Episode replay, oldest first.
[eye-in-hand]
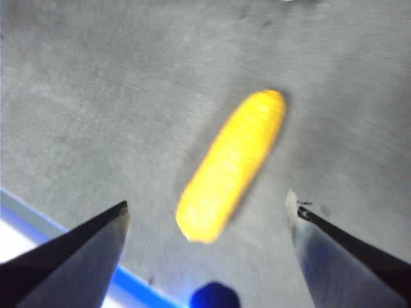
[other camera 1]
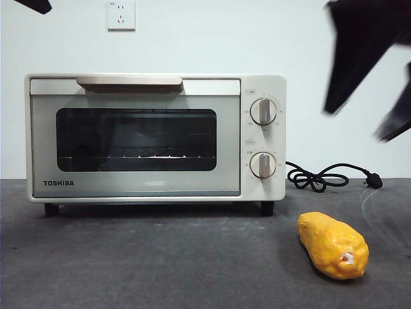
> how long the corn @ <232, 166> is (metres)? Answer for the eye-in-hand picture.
Around 0.138m.
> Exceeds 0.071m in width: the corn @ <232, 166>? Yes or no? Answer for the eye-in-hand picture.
No.
